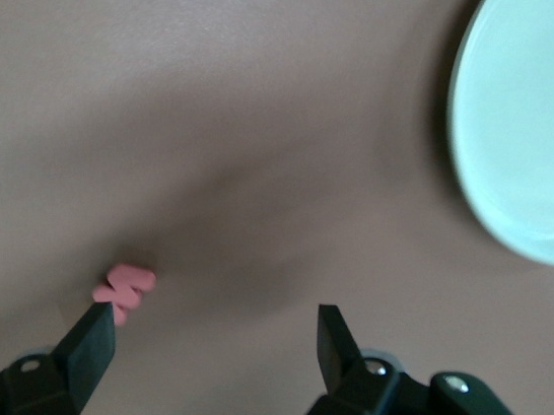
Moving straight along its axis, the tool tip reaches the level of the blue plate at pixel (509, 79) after 6.7 cm.
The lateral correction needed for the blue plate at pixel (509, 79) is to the right.
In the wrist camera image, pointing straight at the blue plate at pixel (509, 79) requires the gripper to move up.
